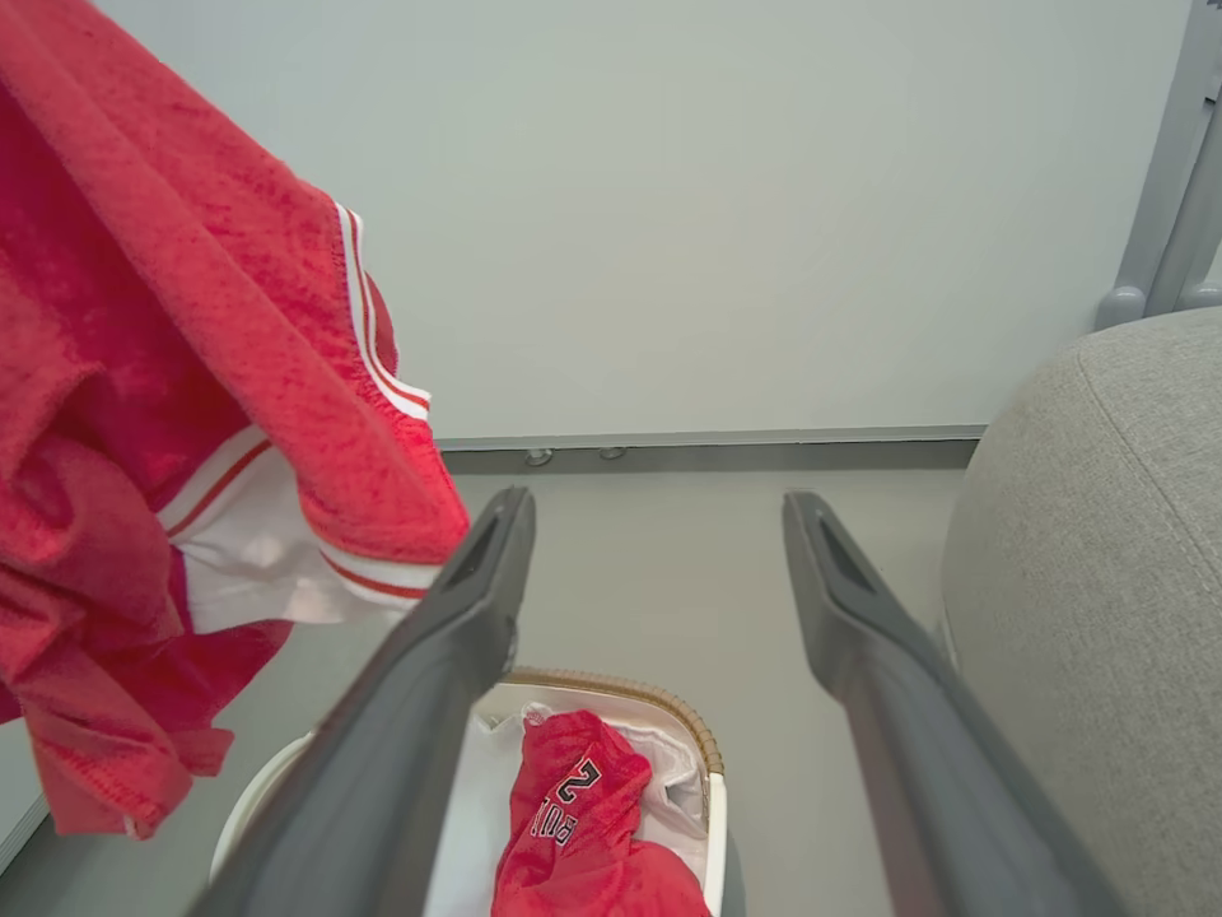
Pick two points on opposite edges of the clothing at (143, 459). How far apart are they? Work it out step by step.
True size ≈ 21.9 cm
Edge pixels: (143, 51), (143, 836)
Apparent size = 836 - 51 = 785 px
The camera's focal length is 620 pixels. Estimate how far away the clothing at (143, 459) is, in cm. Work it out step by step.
Distance = focal length × true size / apparent size = 620 × 21.9 / 785 = 17.3 cm
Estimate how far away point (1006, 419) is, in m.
0.397
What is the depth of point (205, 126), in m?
0.167
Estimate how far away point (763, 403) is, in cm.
73.0
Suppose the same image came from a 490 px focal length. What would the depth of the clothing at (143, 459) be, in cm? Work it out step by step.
Distance = focal length × true size / apparent size = 490 × 21.9 / 785 = 13.7 cm
